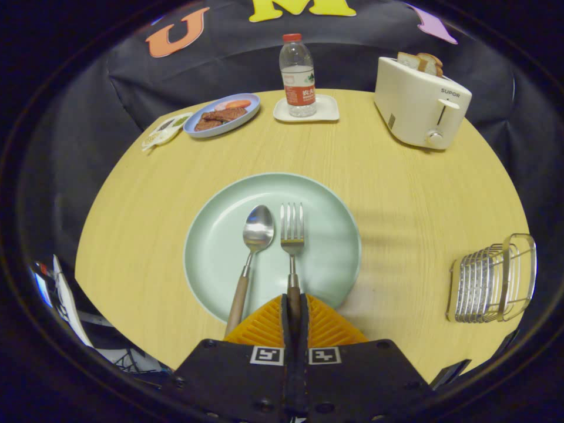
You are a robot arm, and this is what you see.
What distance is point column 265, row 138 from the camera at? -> 33.7 centimetres
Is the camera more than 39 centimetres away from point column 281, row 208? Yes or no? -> no
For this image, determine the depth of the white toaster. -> 17.3 centimetres
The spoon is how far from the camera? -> 21.9 centimetres
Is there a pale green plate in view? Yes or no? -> yes
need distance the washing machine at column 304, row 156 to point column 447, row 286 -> not in this picture
